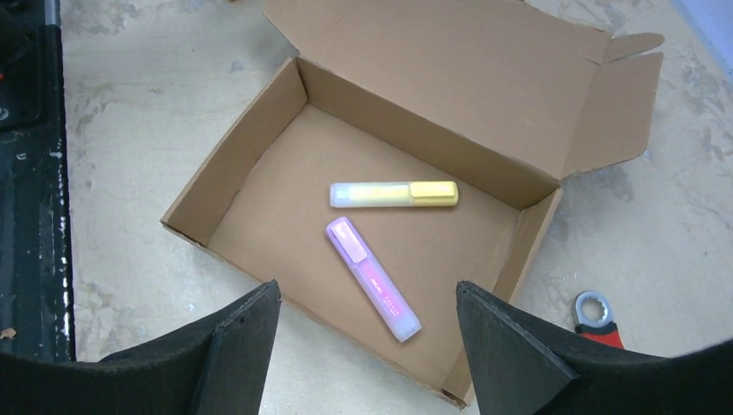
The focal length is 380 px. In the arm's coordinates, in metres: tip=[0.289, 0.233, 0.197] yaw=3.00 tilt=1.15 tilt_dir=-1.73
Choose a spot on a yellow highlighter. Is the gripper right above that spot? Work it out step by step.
Yellow highlighter: pixel (370, 194)
Spot straight below the gripper: (363, 313)
Gap right in the picture ≈ 0.005 m
Gap up in the picture ≈ 0.104 m
Picture right, in the arm's axes = (cos(yaw), sin(yaw)) = (cos(3.00), sin(3.00)) = (-0.990, 0.141)
Picture up, in the arm's axes = (-sin(yaw), cos(yaw)) = (-0.141, -0.990)
Move = gap right * picture right + gap up * picture up = 0.005 * (-0.990, 0.141) + 0.104 * (-0.141, -0.990) = (-0.020, -0.102) m
Goal = tip + move = (0.289, 0.233) + (-0.020, -0.102) = (0.269, 0.131) m
Distance to move = sqrt((-0.020)^2 + (-0.102)^2) = 0.104 m
Lined up (within 0.02 m)? 0.104 >= 0.02, so no
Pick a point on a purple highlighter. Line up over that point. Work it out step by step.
Purple highlighter: pixel (395, 311)
Spot straight below the gripper: (363, 313)
Gap right in the picture ≈ 0.026 m
Gap up in the picture ≈ 0.000 m
Picture right, in the arm's axes = (cos(yaw), sin(yaw)) = (cos(3.00), sin(3.00)) = (-0.990, 0.141)
Picture up, in the arm's axes = (-sin(yaw), cos(yaw)) = (-0.141, -0.990)
Move = gap right * picture right + gap up * picture up = 0.026 * (-0.990, 0.141) + 0.000 * (-0.141, -0.990) = (-0.026, 0.004) m
Goal = tip + move = (0.289, 0.233) + (-0.026, 0.004) = (0.263, 0.237) m
Distance to move = sqrt((-0.026)^2 + 0.004^2) = 0.026 m
Lined up already (within 0.02 m)? 0.026 >= 0.02, so no
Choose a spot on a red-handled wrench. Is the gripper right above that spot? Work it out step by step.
Red-handled wrench: pixel (599, 330)
Spot straight below the gripper: (363, 313)
Gap right in the picture ≈ 0.196 m
Gap up in the picture ≈ -0.016 m
Picture right, in the arm's axes = (cos(yaw), sin(yaw)) = (cos(3.00), sin(3.00)) = (-0.990, 0.141)
Picture up, in the arm's axes = (-sin(yaw), cos(yaw)) = (-0.141, -0.990)
Move = gap right * picture right + gap up * picture up = 0.196 * (-0.990, 0.141) + (-0.016) * (-0.141, -0.990) = (-0.192, 0.043) m
Goal = tip + move = (0.289, 0.233) + (-0.192, 0.043) = (0.097, 0.276) m
Distance to move = sqrt((-0.192)^2 + 0.043^2) = 0.197 m
Lined up (within 0.02 m)? 0.197 >= 0.02, so no
